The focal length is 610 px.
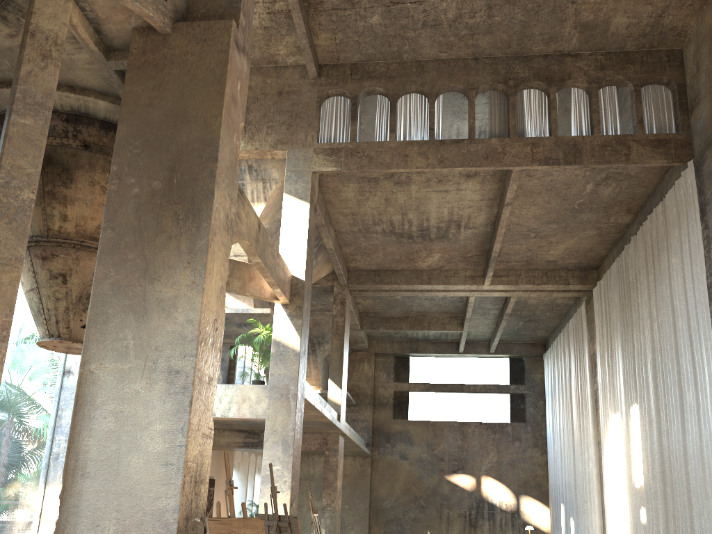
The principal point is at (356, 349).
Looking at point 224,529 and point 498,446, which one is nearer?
point 224,529

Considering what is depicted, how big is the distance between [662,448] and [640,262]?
15.4 ft

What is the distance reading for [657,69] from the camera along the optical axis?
13177mm

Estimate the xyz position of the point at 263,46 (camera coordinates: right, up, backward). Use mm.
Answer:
(-2083, 6809, -13714)

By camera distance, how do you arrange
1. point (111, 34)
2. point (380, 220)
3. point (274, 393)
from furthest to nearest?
point (380, 220) > point (274, 393) > point (111, 34)

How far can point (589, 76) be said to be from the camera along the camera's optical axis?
524 inches

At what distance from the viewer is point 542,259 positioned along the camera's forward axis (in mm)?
19085

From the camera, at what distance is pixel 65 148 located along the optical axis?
7.82m

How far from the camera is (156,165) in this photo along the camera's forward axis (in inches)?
235

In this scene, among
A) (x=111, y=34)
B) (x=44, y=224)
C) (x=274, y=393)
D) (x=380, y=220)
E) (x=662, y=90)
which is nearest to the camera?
(x=111, y=34)

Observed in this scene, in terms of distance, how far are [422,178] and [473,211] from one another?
2.22 meters

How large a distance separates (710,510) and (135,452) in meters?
10.6

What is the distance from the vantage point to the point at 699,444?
11.7 meters

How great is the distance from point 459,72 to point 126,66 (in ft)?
30.8

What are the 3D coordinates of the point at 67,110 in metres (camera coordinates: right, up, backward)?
(-3.63, 3.01, -7.68)

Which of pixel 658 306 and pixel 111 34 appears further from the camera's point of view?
pixel 658 306

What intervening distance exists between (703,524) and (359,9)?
12.2m

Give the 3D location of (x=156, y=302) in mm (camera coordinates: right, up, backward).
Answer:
(-1822, 428, -5590)

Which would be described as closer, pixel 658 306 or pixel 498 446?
pixel 658 306

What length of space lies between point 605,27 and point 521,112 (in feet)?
7.46

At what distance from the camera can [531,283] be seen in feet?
65.2

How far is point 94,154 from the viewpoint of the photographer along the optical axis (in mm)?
7909

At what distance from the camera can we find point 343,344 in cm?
2007
